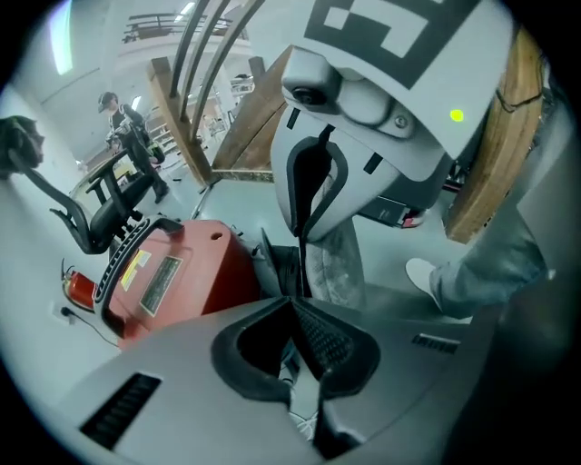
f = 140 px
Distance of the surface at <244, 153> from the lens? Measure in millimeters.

958 millimeters, roughly.

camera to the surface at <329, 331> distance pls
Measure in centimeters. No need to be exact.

It's about 6 centimeters away.

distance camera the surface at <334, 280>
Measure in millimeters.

132 millimeters, roughly.

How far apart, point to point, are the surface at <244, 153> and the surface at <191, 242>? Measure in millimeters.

Roughly 1056 millimeters.

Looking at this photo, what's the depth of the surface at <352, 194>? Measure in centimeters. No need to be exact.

It's about 9 centimeters away.

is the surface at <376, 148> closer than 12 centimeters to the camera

Yep

